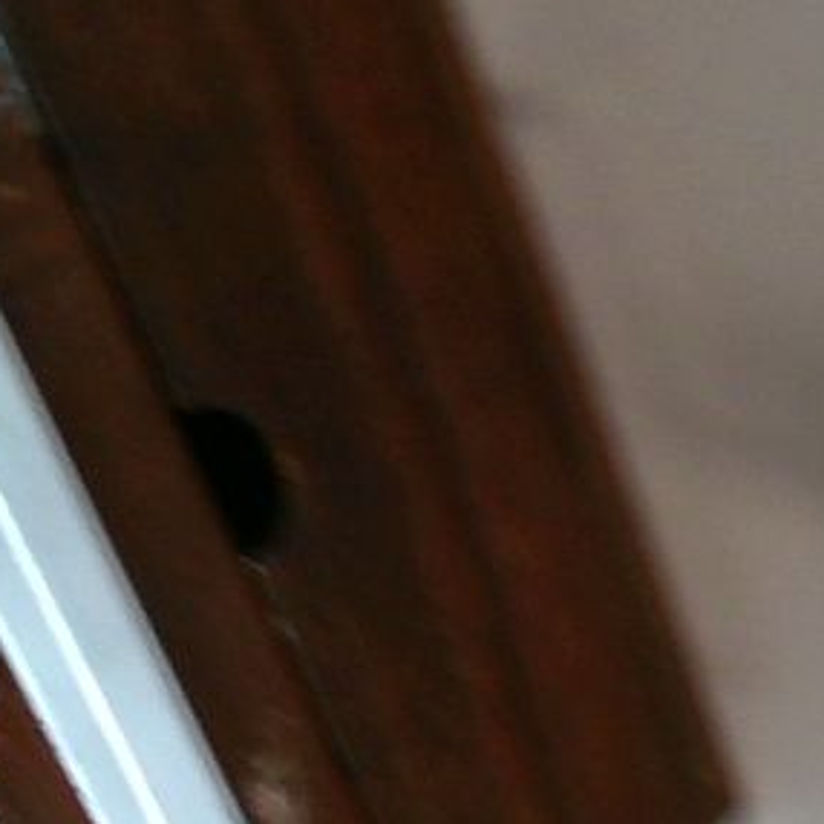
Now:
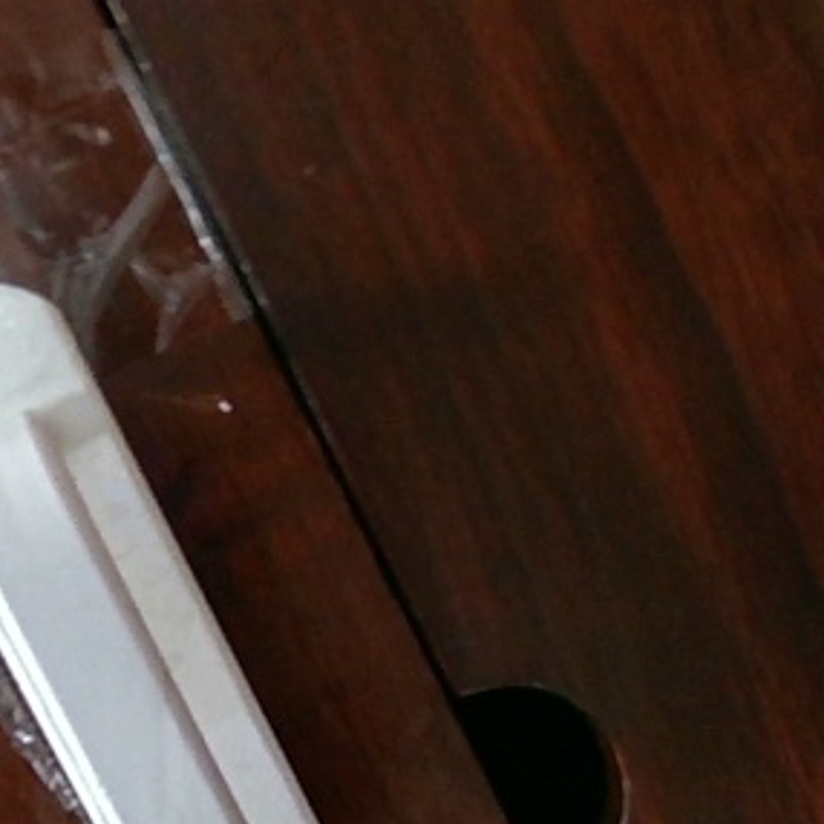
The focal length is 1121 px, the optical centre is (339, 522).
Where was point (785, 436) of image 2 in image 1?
[396, 253]
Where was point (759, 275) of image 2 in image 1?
[380, 145]
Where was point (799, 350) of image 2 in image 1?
[405, 197]
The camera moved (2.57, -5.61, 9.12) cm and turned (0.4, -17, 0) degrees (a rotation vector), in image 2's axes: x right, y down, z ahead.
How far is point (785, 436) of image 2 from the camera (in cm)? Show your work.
Same point in image 1: (396, 253)
Lens distortion: small
With the camera's turn undone = (396, 253) rotated by (-0.4, 17, 0) degrees = (745, 245)
Disparity in y = 245 - 436 = -191 px
Pixels from centre = 245 - 522 = -277 px
Depth = (focal length * move down - pixels from centre * move ahead) / disparity = (1121 * (-5.61) - (-277) * 9.12) / (-191) = (-6288.81 - (-2526.24)) / (-191) = -3762.57 / (-191) = 19.7 cm
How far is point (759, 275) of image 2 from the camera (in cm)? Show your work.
Same point in image 1: (380, 145)
Lens distortion: small
With the camera's turn undone = (380, 145) rotated by (-0.4, 17, 0) degrees = (727, 132)
Disparity in y = 132 - 275 = -143 px
Pixels from centre = 132 - 522 = -390 px
Depth = (focal length * move down - pixels from centre * move ahead) / disparity = (1121 * (-5.61) - (-390) * 9.12) / (-143) = (-6288.81 - (-3556.8)) / (-143) = -2732.01 / (-143) = 19.1 cm
